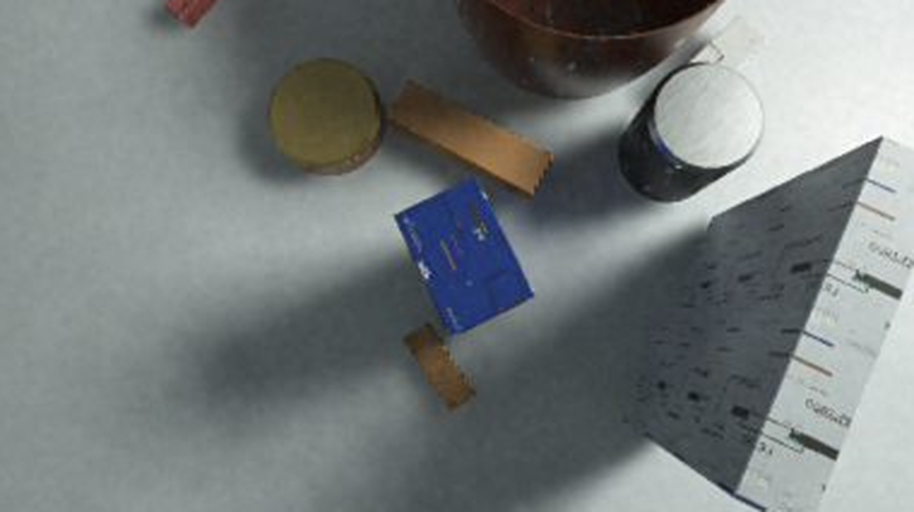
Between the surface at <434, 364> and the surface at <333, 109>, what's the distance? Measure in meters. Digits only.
0.20
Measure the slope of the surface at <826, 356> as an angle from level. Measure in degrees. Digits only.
0
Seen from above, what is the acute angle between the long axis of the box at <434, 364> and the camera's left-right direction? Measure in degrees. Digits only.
56
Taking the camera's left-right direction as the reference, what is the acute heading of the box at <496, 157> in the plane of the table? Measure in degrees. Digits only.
29
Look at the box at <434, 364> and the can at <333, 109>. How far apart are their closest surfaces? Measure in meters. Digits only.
0.13
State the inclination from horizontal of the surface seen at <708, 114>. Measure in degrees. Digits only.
0
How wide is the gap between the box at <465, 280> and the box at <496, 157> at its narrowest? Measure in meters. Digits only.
0.03
